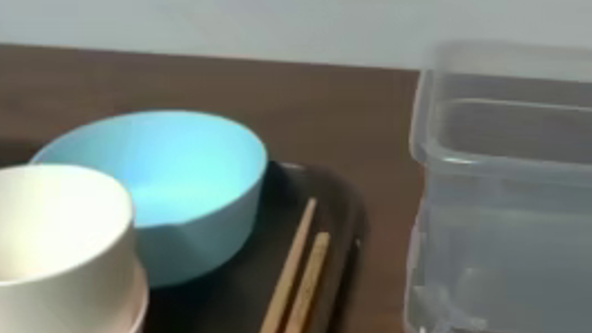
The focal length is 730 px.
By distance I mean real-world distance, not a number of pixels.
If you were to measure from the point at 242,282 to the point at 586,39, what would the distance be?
0.36 meters

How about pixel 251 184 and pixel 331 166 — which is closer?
pixel 251 184

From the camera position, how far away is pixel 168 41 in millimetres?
661

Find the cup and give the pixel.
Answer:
(23, 271)

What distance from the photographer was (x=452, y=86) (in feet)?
1.18

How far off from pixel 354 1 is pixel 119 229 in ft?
1.25

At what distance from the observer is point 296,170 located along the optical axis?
0.46 metres

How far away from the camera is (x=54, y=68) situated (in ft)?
2.14

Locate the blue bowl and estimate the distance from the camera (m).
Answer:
(157, 182), 0.445 m

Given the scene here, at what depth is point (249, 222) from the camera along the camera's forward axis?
0.39 meters

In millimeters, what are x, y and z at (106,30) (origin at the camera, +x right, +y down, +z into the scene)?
(-161, -119, 671)

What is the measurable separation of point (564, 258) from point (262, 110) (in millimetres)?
300

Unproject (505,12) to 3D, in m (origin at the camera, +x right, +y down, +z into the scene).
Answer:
(0.172, -0.127, 0.574)

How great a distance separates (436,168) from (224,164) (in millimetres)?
175

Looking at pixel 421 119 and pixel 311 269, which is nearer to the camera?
pixel 421 119

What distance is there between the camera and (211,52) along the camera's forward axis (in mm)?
656

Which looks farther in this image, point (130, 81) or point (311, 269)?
point (130, 81)

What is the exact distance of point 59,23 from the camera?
0.68 m

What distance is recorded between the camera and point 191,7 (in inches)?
25.18
